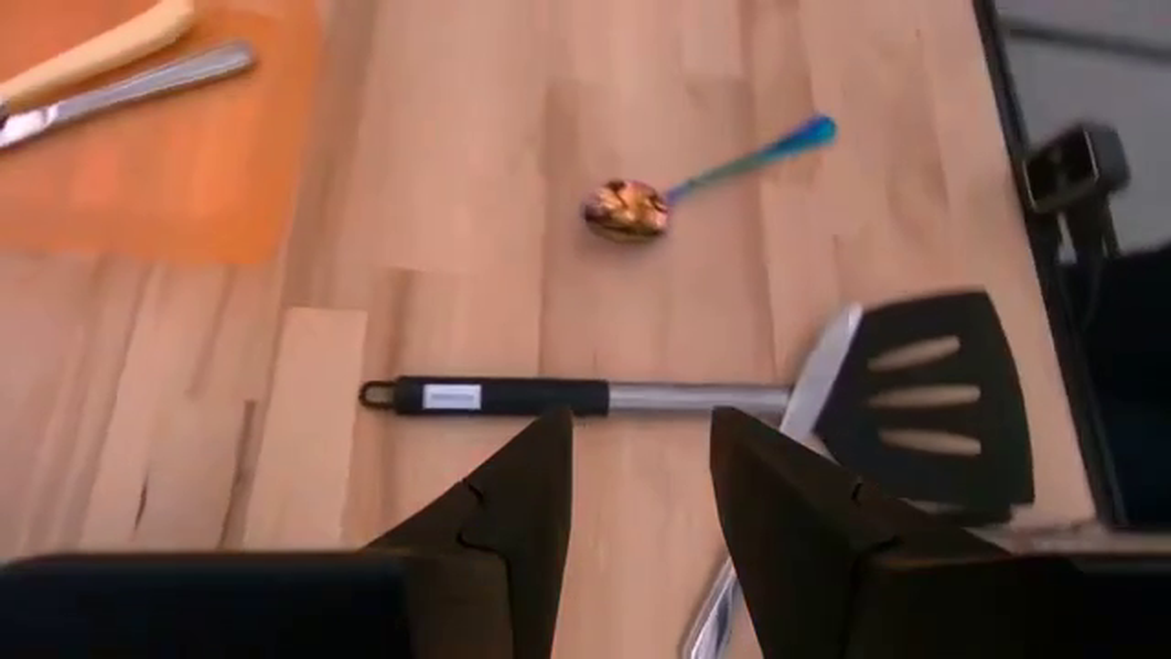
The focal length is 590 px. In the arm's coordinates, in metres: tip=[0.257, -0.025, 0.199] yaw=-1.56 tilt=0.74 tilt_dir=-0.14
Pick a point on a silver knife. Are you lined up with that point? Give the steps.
Silver knife: pixel (225, 61)
Spot straight below the gripper: (556, 522)
Offset right in the picture ≈ -0.201 m
Offset up in the picture ≈ 0.251 m
Picture right, in the arm's axes = (cos(yaw), sin(yaw)) = (cos(-1.56), sin(-1.56)) = (0.011, -1.000)
Picture up, in the arm's axes = (-sin(yaw), cos(yaw)) = (1.000, 0.011)
Move = offset right × picture right + offset up × picture up = -0.201 × (0.011, -1.000) + 0.251 × (1.000, 0.011) = (0.249, 0.204) m
Target = tip + move = (0.257, -0.025) + (0.249, 0.204) = (0.506, 0.179) m
Length of the move = √(0.249² + 0.204²) = 0.322 m
Lined up (within 0.02 m)? 0.322 ≥ 0.02, so no
